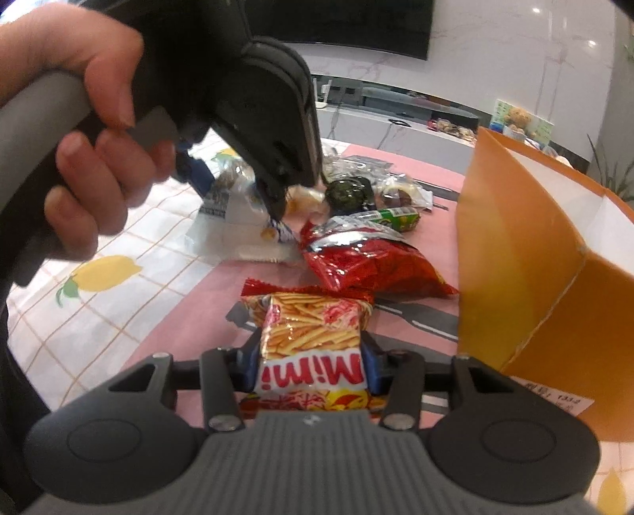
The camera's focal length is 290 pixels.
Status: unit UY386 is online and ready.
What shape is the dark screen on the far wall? Rectangular, as far as visible
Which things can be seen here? There are snack packets, an open orange container, a patterned tablecloth, a pink mat, a hand, a dark gripper and a dark wall screen.
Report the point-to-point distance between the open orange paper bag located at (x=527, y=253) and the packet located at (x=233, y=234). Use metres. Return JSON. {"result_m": 0.192}
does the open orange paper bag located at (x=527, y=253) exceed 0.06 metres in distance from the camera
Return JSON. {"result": true}
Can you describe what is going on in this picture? A hand holds a dark gripper device over a table where several snack packets are gathered. An open orange container stands on the right. Behind the table there is a pale marbled wall with a dark screen on it.
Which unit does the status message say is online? The unit that is online is UY386.
